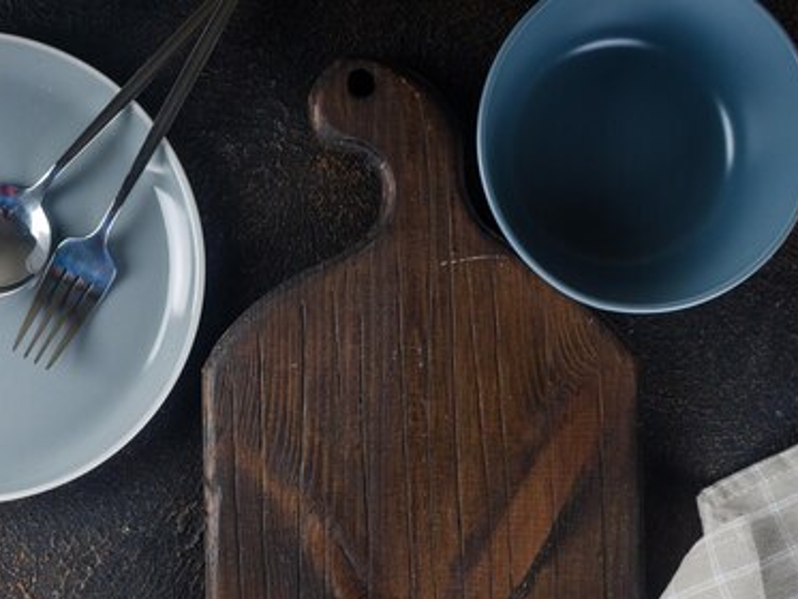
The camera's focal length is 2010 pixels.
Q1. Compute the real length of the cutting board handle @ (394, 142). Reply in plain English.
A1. The longest measurement of the cutting board handle @ (394, 142) is around 0.108 meters.

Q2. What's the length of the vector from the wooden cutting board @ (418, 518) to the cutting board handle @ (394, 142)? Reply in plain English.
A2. In the real scene, the wooden cutting board @ (418, 518) and the cutting board handle @ (394, 142) are separated by 0.170 meters, point to point.

